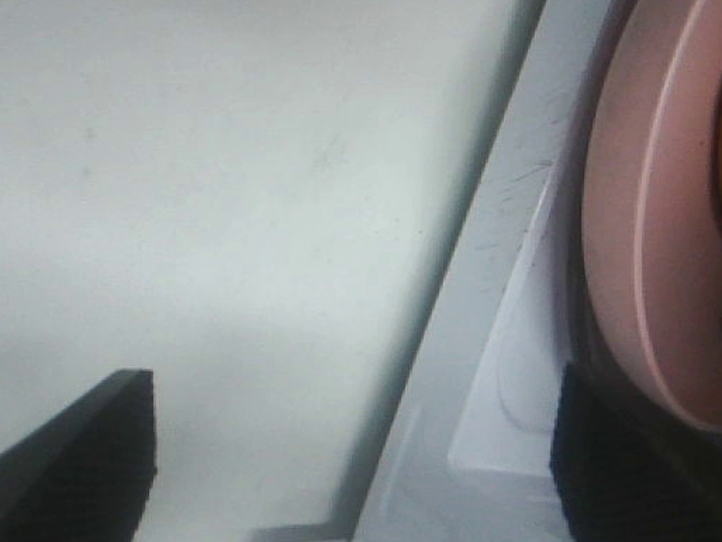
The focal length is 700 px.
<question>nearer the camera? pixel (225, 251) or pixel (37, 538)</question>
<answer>pixel (37, 538)</answer>
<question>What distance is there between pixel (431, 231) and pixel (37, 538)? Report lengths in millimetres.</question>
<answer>206 mm</answer>
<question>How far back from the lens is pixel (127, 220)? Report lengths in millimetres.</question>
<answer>200 mm</answer>
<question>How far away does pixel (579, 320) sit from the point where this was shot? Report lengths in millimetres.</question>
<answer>275 mm</answer>
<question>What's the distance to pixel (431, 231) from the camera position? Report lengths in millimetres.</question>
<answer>271 mm</answer>
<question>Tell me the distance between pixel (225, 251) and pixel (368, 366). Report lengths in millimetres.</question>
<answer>78 mm</answer>
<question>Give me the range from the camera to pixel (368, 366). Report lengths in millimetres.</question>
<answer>269 mm</answer>
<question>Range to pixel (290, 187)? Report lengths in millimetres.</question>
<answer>230 mm</answer>
